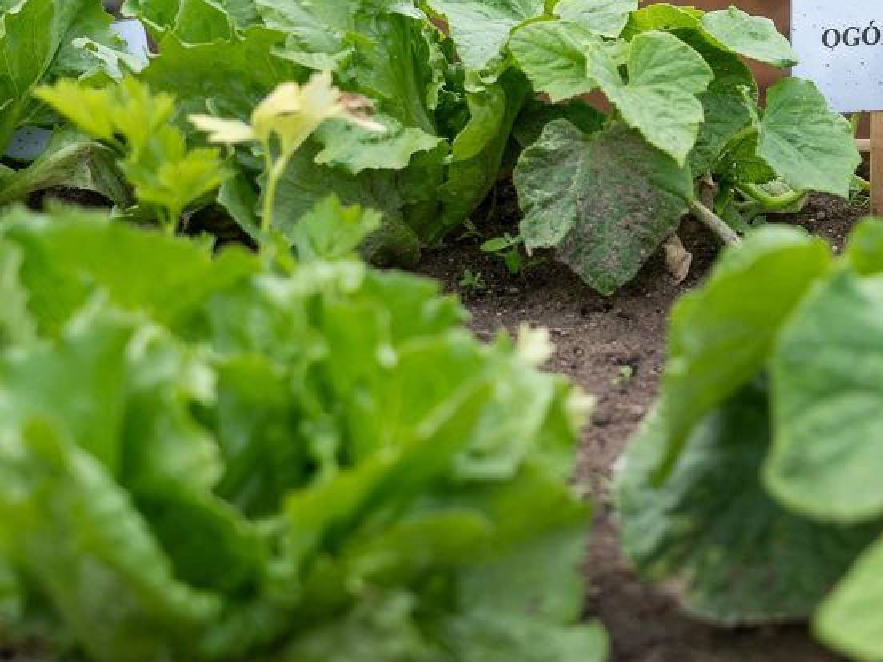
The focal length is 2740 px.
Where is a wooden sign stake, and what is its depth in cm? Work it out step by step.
Pixel: (882, 163)
Edges: (880, 216), (882, 111)
Size in pixels = √((882 − 880)² + (216 − 111)²) = 105 px
True size ≈ 6.6 cm
Depth = focal length × true size ÷ size in pixels = 2740 × 6.6 ÷ 105 = 172.2 cm
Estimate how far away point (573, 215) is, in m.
1.645
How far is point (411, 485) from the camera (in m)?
1.244
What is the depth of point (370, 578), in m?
1.242
